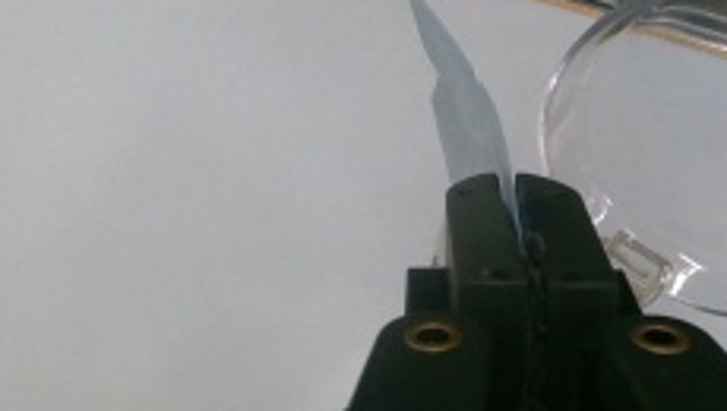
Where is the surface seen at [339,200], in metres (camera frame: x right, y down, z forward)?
(-0.009, -0.002, 0.286)

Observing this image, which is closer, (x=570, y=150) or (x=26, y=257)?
(x=570, y=150)

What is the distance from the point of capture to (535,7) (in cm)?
34.2

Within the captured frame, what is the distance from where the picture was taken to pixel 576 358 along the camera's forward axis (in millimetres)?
85

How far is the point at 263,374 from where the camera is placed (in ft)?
0.83

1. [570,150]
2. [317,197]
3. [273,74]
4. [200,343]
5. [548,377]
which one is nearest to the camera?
[548,377]

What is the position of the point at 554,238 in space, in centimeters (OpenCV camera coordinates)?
(2.7, 0.5, 9.4)

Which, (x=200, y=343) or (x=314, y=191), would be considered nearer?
(x=200, y=343)

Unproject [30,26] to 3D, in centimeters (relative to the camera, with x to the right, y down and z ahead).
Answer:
(-13.7, -7.4, 31.4)

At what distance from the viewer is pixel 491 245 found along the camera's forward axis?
9.4 centimetres

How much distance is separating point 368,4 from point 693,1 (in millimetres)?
231

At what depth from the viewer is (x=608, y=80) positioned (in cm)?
14.1

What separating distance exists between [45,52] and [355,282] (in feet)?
0.53

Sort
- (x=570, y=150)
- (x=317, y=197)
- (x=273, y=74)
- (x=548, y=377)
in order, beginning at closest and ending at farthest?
(x=548, y=377)
(x=570, y=150)
(x=317, y=197)
(x=273, y=74)

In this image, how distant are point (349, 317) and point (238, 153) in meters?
0.08

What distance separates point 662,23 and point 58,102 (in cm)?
24.7

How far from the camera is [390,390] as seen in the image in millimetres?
69

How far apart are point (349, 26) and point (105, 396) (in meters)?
0.19

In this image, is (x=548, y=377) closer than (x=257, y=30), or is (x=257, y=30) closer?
(x=548, y=377)

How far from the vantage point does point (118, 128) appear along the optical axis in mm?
295

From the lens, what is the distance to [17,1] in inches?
12.57

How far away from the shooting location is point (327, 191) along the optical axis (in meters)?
0.29
